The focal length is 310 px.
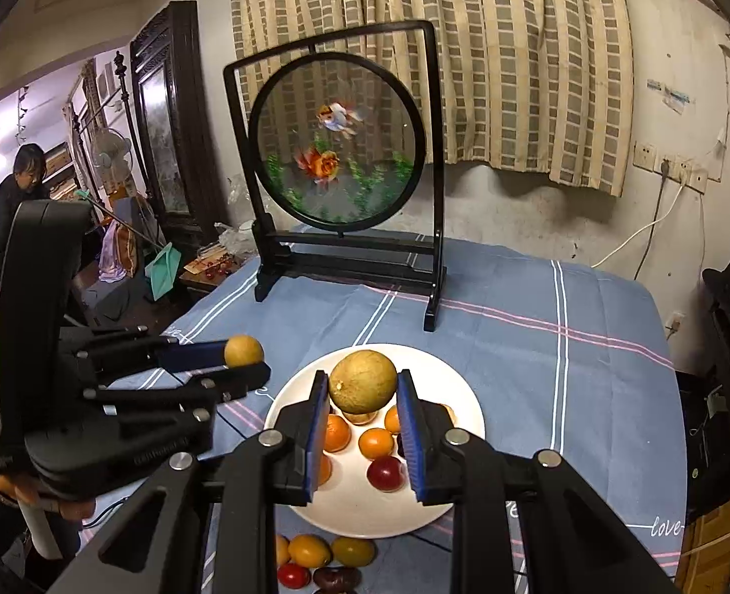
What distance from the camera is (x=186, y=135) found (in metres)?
1.18

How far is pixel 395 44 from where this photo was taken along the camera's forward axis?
0.64m

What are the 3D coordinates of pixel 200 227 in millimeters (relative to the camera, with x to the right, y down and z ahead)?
(-888, -379, 1460)

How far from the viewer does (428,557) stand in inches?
8.60

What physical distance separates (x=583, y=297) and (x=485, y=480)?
54.1cm

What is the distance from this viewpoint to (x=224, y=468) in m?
0.06

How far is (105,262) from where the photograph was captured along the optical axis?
1597 millimetres

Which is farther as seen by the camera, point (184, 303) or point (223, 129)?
point (184, 303)

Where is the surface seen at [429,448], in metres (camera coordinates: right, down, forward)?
(0.017, 0.040, 0.073)

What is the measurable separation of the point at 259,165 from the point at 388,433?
0.47 m

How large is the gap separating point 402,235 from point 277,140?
36.5 cm

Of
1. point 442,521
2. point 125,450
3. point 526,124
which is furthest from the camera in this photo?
point 526,124

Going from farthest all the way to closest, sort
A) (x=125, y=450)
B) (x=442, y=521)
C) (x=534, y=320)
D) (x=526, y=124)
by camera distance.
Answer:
(x=526, y=124), (x=534, y=320), (x=442, y=521), (x=125, y=450)

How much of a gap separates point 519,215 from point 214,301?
1.00m

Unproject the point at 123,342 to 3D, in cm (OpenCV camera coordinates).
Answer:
(-14.2, 2.6, 13.7)

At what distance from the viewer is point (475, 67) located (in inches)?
27.88

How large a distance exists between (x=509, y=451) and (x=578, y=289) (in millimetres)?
348

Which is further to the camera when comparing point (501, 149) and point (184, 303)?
point (184, 303)

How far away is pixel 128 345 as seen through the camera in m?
0.14

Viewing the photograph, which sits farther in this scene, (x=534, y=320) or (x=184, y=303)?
(x=184, y=303)

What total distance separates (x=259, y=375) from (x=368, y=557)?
0.22 m

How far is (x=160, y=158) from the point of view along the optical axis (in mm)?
1341

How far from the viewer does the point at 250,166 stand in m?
0.49
